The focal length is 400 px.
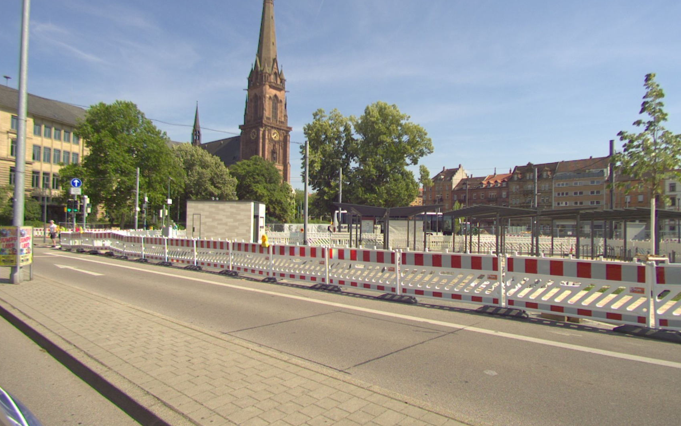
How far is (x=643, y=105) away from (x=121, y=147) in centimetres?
6583

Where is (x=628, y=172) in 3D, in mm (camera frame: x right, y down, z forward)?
(8347, -1127, 11664)

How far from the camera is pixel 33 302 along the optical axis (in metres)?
6.64

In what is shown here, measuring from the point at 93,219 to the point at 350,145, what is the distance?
52.3 meters

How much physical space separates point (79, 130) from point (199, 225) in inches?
2162

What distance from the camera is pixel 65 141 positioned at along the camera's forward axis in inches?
2872

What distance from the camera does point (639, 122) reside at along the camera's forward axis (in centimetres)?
1137

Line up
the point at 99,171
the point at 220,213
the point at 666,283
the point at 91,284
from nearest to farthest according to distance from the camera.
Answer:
the point at 666,283
the point at 91,284
the point at 220,213
the point at 99,171

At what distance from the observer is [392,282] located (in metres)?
11.4

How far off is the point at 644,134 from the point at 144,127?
2703 inches

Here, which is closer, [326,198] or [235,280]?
[235,280]

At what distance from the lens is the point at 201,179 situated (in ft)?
227

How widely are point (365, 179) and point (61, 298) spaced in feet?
176

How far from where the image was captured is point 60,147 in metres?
71.7

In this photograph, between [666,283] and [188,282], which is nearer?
[666,283]

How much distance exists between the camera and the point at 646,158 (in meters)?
10.7

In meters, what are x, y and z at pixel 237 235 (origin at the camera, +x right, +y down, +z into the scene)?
(-5.58, 1.21, 21.44)

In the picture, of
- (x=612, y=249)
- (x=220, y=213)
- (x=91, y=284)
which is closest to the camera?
(x=91, y=284)

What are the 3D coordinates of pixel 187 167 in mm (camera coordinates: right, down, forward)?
(-27991, -8104, 72519)

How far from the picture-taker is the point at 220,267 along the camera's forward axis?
13322 millimetres

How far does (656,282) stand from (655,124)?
712cm

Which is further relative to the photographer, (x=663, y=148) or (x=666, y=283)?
(x=663, y=148)

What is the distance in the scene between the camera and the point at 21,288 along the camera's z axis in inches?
319
